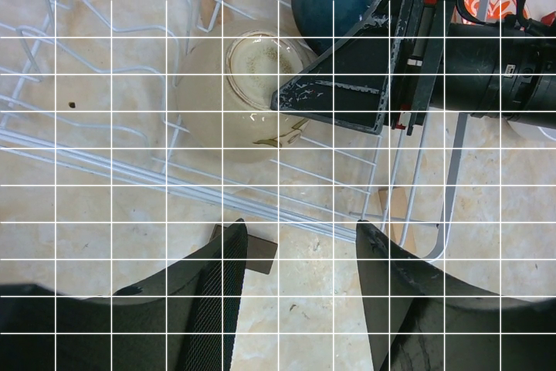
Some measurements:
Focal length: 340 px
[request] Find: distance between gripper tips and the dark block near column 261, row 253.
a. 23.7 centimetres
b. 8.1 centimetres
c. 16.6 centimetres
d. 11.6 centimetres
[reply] c.
